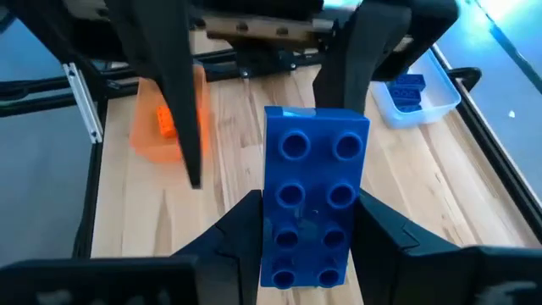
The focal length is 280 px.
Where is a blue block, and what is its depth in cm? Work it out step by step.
Location: (315, 142)
Opposite edges: (264, 197), (354, 199)
Apparent span = √((354 − 264)² + (199 − 197)²) = 90 px
True span ≈ 3.0 cm
Distance = focal length × true span ÷ apparent span = 280 × 3.0 ÷ 90 = 9.3 cm
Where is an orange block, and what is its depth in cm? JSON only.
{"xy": [153, 132], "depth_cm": 54.9}
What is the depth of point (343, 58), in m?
0.131
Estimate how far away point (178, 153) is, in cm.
48.9
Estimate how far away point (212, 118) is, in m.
0.567
